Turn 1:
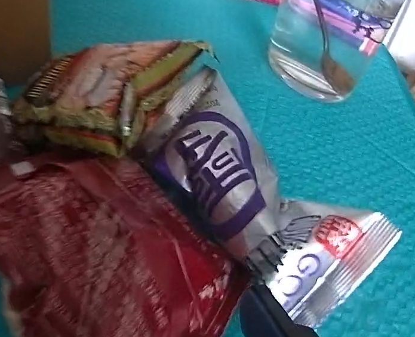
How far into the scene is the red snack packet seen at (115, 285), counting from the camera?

Close to 0.105 m.

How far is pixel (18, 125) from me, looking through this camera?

Around 0.144 m.

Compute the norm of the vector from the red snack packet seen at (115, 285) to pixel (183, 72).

Roughly 0.096 m in a straight line.

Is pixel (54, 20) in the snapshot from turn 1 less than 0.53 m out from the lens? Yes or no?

yes

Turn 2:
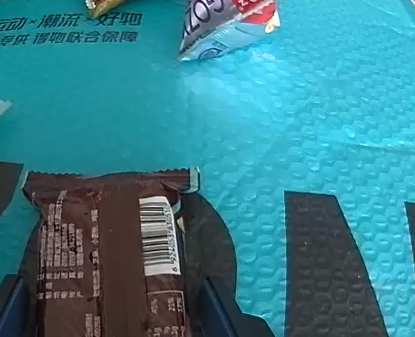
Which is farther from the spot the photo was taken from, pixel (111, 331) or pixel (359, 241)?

That would be pixel (359, 241).

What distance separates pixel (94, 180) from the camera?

I'd say 0.137 m.

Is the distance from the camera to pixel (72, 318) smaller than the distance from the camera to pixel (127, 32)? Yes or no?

yes

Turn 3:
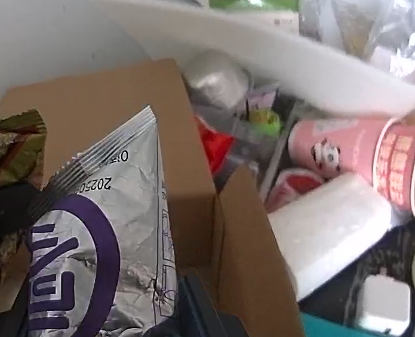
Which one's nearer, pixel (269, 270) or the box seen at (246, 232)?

Pixel (269, 270) is closest.

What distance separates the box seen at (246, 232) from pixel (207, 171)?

Roughly 0.078 m in a straight line.

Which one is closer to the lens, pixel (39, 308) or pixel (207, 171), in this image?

Pixel (39, 308), by the look of it.

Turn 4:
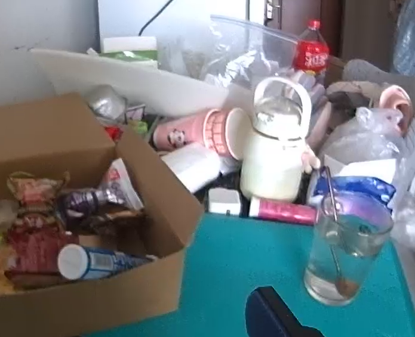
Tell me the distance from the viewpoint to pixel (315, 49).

Depth: 0.868 m.

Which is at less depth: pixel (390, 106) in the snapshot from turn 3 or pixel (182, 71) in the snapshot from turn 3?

Pixel (390, 106) in the snapshot from turn 3 is closer to the camera.

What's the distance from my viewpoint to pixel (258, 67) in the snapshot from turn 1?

I'd say 0.268 m.

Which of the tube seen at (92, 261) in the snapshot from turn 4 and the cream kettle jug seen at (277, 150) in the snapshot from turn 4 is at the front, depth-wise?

The tube.

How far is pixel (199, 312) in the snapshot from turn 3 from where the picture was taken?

I'd estimate 0.095 m.

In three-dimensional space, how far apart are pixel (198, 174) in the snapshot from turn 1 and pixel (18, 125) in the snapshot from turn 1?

It's about 0.082 m.

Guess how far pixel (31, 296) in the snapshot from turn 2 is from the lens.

I'd say 0.108 m.

